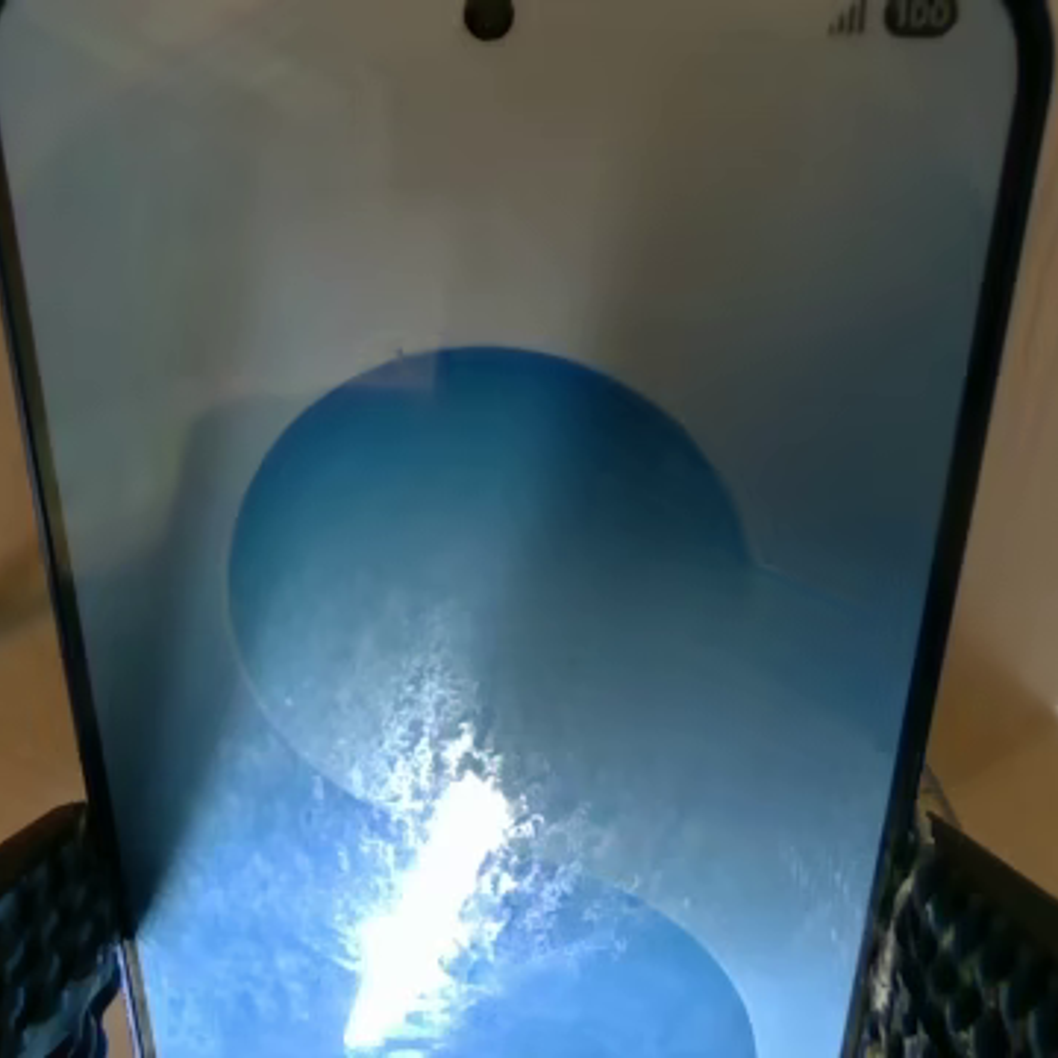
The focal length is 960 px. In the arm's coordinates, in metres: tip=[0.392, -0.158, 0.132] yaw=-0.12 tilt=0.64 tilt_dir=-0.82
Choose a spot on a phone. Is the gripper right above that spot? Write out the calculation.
Phone: pixel (506, 283)
Where the gripper would land: (495, 867)
Error right in the image ≈ 0.012 m
Error up in the image ≈ 0.053 m
Image right, in the arm's axes = (cos(yaw), sin(yaw)) = (cos(-0.12), sin(-0.12)) = (0.993, -0.120)
Image up, in the arm's axes = (-sin(yaw), cos(yaw)) = (0.120, 0.993)
Move = error right · image right + error up · image up = 0.012 · (0.993, -0.120) + 0.053 · (0.120, 0.993) = (0.018, 0.051) m
Goal = tip + move = (0.392, -0.158) + (0.018, 0.051) = (0.410, -0.107) m
Distance to move = √(0.018² + 0.051²) = 0.054 m
Lined up (within 0.02 m)? 0.054 ≥ 0.02, so no
